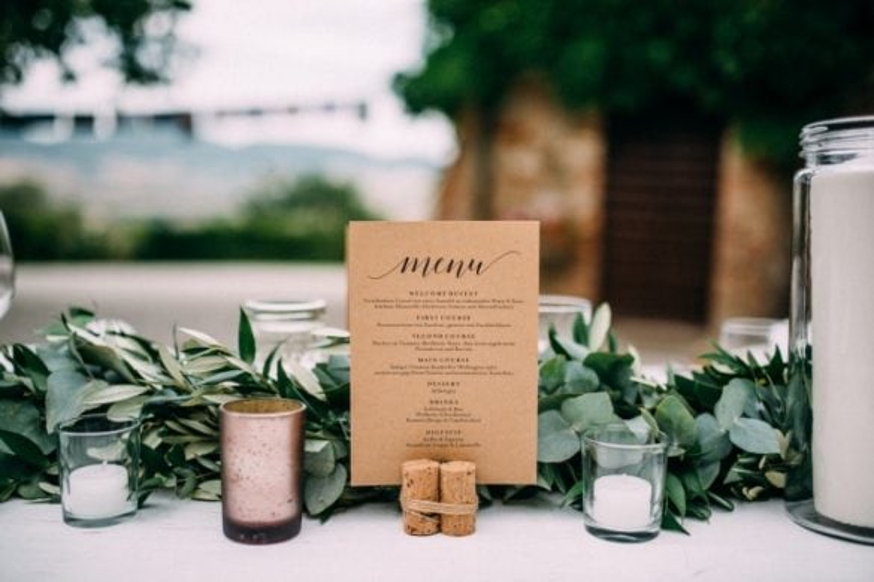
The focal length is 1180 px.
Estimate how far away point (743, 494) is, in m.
0.804
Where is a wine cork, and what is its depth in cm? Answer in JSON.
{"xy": [420, 491], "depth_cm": 73.7}
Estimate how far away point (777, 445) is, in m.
0.775
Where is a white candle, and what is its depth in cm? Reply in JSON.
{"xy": [97, 491], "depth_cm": 74.4}
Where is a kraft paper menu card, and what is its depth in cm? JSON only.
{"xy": [442, 346], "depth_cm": 75.5}
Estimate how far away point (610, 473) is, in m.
0.740
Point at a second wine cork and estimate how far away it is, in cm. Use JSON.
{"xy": [459, 496], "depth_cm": 73.4}
